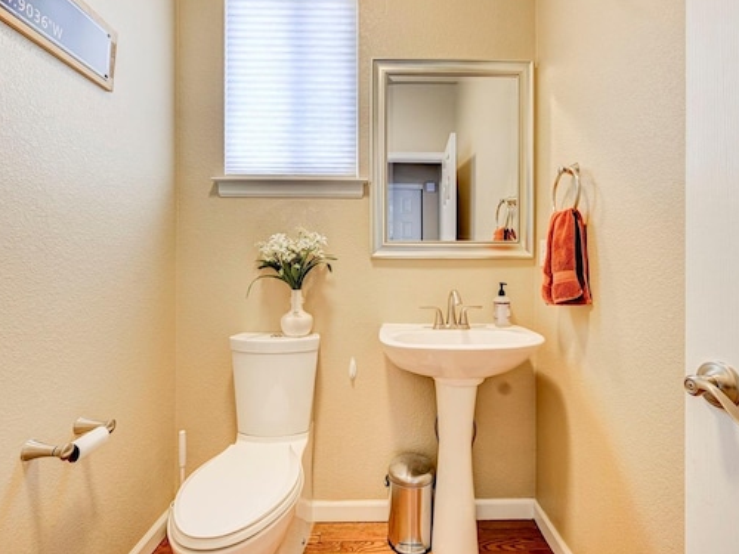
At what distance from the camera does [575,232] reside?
123 cm

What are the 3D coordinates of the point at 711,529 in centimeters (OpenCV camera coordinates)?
(46, 34, 51)

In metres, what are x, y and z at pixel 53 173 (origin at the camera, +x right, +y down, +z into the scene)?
(-0.84, -0.28, 1.11)

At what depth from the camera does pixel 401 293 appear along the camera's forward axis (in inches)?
67.7

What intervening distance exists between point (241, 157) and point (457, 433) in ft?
4.69

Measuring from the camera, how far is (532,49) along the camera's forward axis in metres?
1.70

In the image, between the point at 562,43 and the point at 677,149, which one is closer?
the point at 677,149

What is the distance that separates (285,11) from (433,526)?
217 centimetres

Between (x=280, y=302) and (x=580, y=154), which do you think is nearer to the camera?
(x=580, y=154)

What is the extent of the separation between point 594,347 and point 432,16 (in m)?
1.49

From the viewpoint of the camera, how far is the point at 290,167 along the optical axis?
1.77 meters

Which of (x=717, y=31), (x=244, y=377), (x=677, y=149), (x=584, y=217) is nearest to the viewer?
(x=717, y=31)

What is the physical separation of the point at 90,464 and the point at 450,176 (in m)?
1.62

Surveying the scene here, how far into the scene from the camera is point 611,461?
1115 mm

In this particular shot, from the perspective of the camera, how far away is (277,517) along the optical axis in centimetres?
109

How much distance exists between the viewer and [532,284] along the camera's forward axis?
5.57ft

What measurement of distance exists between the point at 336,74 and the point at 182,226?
93cm

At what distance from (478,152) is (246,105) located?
1.03 m

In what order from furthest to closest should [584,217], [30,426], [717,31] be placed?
[584,217], [30,426], [717,31]

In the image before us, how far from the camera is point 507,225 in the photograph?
171cm

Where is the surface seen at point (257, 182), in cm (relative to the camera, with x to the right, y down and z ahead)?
(-47, -40, 173)

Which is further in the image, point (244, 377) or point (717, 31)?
point (244, 377)

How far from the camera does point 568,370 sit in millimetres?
1395
